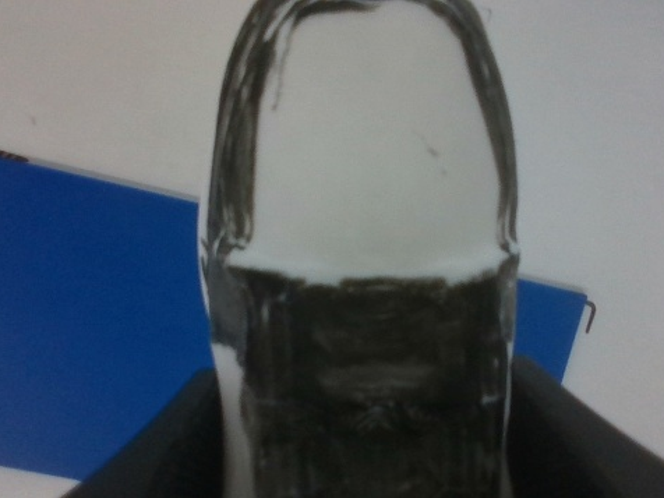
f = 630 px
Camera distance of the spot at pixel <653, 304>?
Its depth is about 9.3 inches.

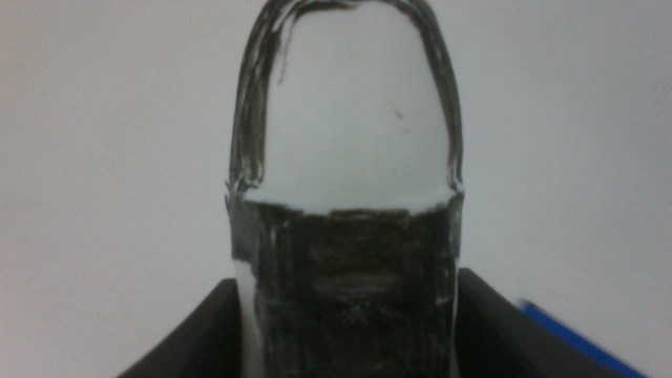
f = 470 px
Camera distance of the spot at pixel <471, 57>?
Its depth is about 10.8 inches.

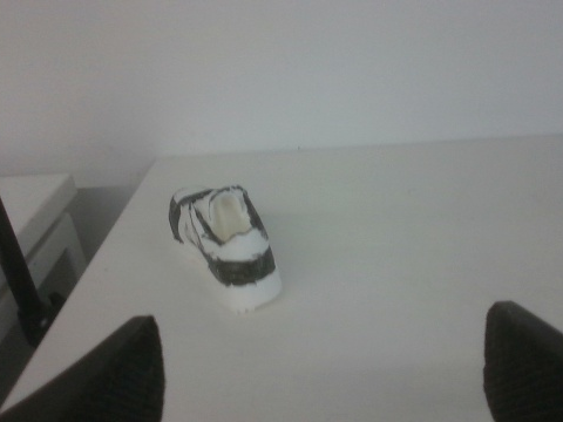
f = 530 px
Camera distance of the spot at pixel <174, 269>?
Its depth is about 17.9 inches.

